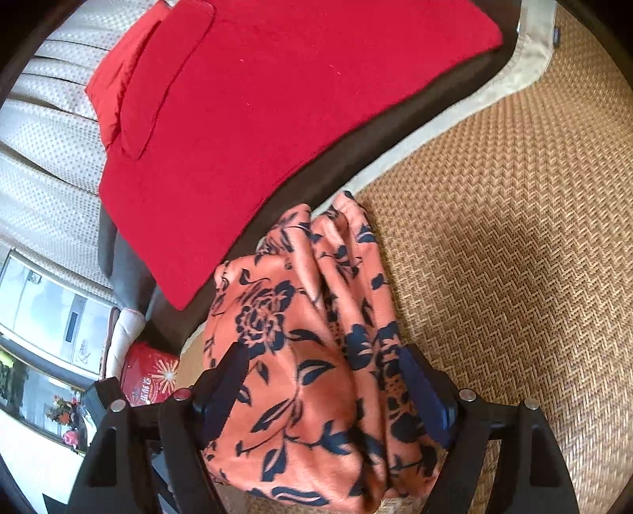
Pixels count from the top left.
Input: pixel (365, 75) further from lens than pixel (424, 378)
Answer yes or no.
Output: yes
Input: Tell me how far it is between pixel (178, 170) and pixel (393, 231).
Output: 39.4 centimetres
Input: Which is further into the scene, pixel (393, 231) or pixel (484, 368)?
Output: pixel (393, 231)
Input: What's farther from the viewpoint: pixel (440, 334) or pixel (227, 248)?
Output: pixel (227, 248)
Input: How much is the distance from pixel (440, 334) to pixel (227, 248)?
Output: 39.2 centimetres
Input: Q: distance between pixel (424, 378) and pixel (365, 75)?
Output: 31.9 centimetres
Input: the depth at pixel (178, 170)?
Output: 36.9 centimetres
